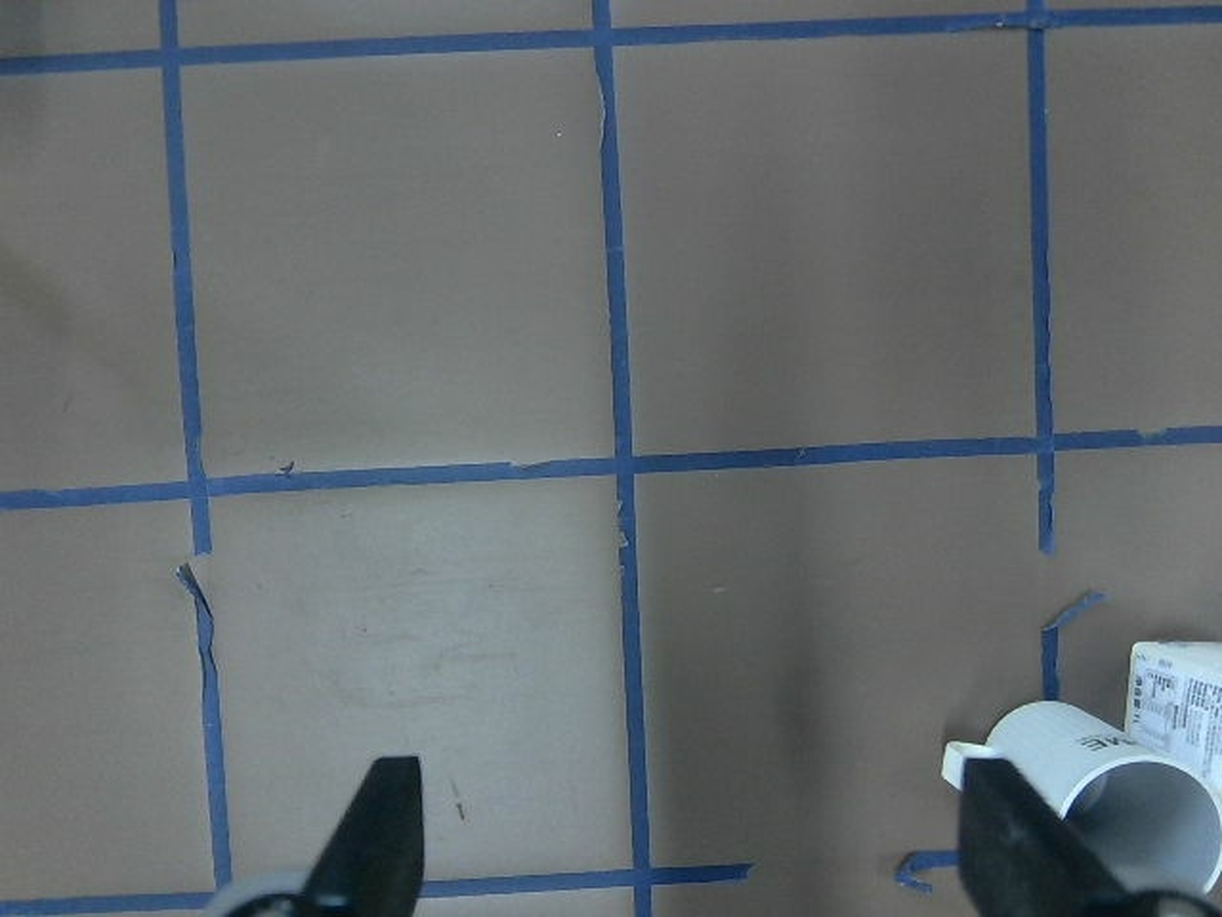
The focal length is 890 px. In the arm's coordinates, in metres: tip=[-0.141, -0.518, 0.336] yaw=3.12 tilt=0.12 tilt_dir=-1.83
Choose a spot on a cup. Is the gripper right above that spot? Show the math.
Cup: pixel (1117, 795)
Going straight down, the gripper lands at: (627, 563)
Offset right in the picture ≈ 0.270 m
Offset up in the picture ≈ -0.133 m
Picture right, in the arm's axes = (cos(yaw), sin(yaw)) = (cos(3.12), sin(3.12)) = (-1.000, 0.022)
Picture up, in the arm's axes = (-sin(yaw), cos(yaw)) = (-0.022, -1.000)
Move = offset right · picture right + offset up · picture up = 0.270 · (-1.000, 0.022) + (-0.133) · (-0.022, -1.000) = (-0.267, 0.139) m
New position = tip + move = (-0.141, -0.518) + (-0.267, 0.139) = (-0.408, -0.379) m
Distance to move = √((-0.267)² + 0.139²) = 0.301 m
Lined up (within 0.02 m)? 0.301 ≥ 0.02, so no
